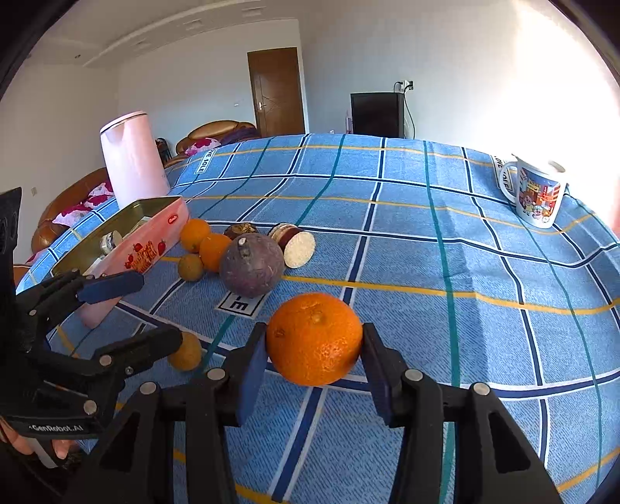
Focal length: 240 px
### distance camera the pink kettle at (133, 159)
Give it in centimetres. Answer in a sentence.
The pink kettle at (133, 159) is at a depth of 34.8 cm.

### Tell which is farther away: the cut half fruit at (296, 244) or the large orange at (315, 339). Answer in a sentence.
Between the cut half fruit at (296, 244) and the large orange at (315, 339), the object deeper in the scene is the cut half fruit.

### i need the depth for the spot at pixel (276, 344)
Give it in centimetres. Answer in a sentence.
The z-distance from the camera to the spot at pixel (276, 344) is 10.1 cm.

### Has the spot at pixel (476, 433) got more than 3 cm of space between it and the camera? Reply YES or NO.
YES.

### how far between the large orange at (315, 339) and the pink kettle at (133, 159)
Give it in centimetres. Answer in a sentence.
From the large orange at (315, 339) to the pink kettle at (133, 159) it is 51.3 cm.

